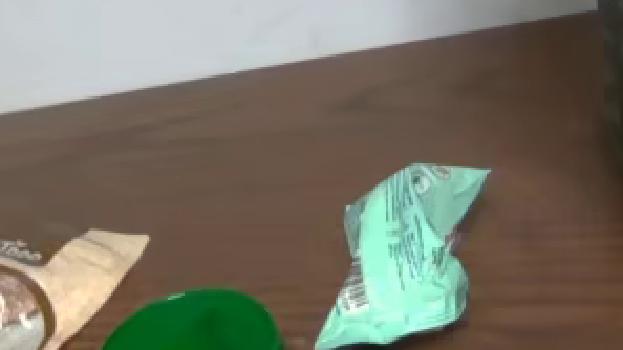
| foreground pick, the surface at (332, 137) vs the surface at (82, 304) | The surface at (82, 304). |
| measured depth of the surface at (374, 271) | 30.4cm. |
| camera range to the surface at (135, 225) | 45.1cm. |
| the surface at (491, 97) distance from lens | 50.7cm. |
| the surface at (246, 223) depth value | 43.0cm. |
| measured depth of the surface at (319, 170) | 46.7cm. |
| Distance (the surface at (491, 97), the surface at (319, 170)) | 14.0cm. |
